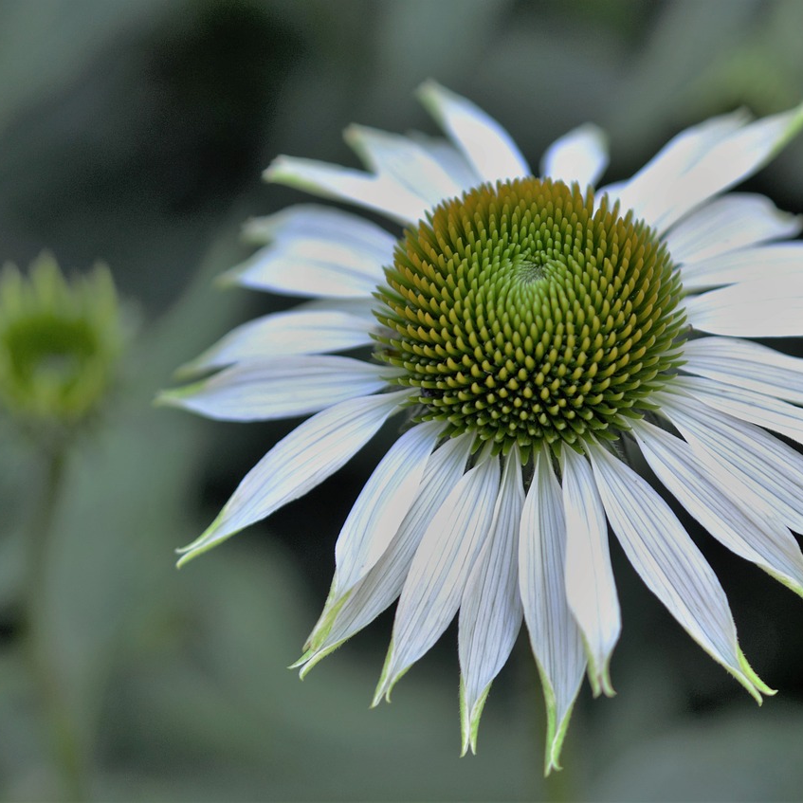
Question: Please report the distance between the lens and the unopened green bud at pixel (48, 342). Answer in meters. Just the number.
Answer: 0.233

